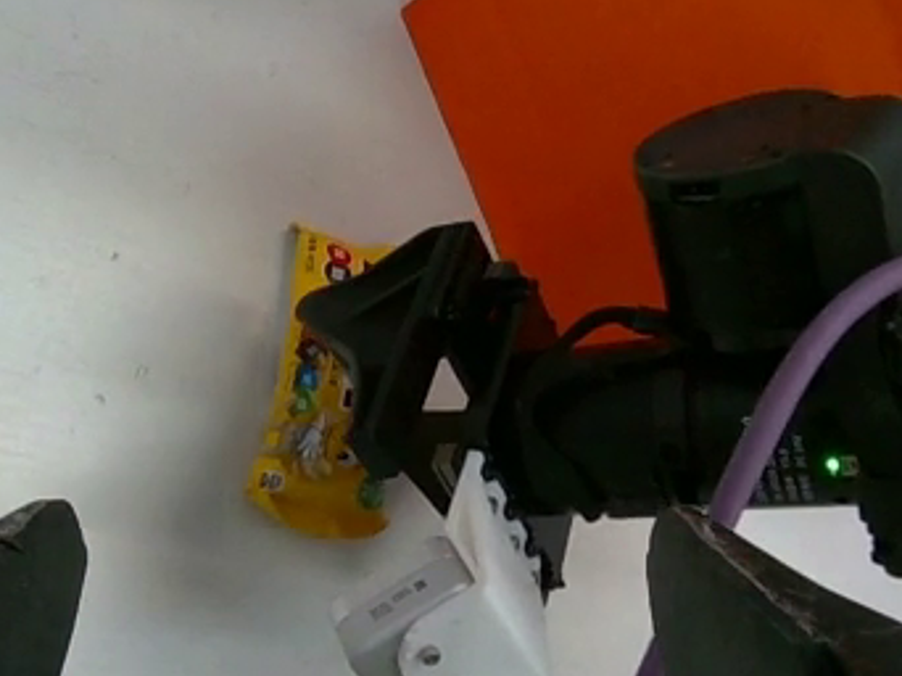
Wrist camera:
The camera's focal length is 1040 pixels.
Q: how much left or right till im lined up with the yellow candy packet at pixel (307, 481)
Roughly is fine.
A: Left by 3 cm
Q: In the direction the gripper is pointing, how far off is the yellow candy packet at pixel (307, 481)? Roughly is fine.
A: 15 cm
